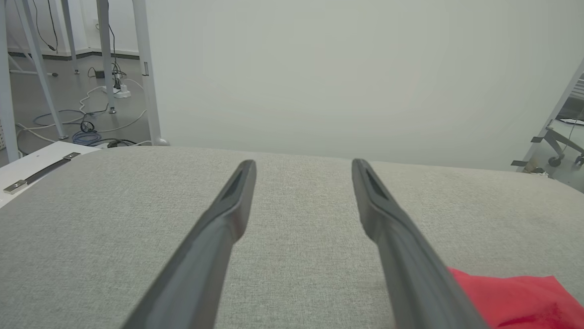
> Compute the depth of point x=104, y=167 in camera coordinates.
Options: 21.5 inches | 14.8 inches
14.8 inches
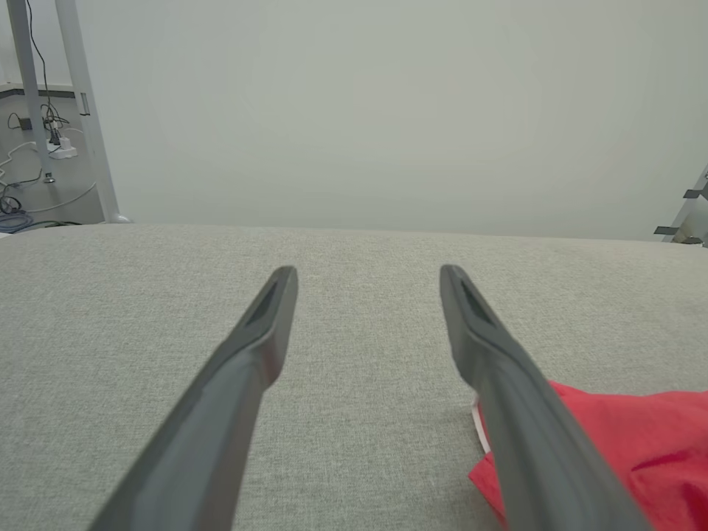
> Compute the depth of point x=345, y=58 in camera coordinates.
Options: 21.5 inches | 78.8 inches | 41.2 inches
21.5 inches
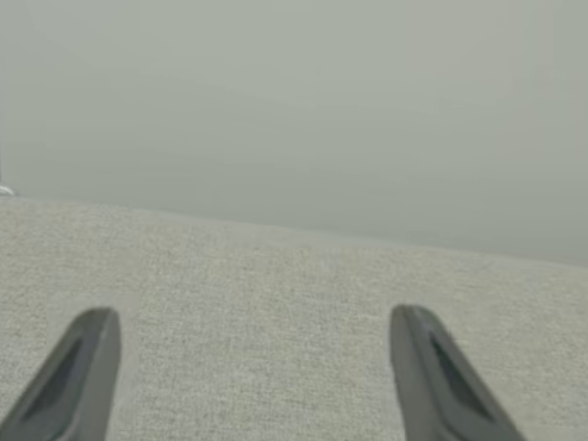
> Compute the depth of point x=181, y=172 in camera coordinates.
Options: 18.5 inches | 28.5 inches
28.5 inches
